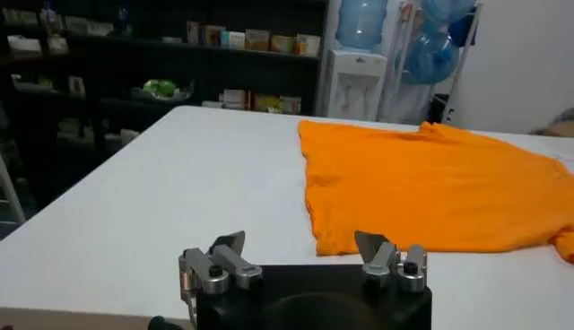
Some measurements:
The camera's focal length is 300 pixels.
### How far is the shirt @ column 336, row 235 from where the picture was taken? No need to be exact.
Roughly 349 mm from the viewpoint.

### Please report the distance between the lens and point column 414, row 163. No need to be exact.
About 557 mm from the camera.

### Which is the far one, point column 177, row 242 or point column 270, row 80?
Point column 270, row 80 is further away.

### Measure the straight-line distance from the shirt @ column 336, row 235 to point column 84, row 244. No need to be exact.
roughly 274 mm

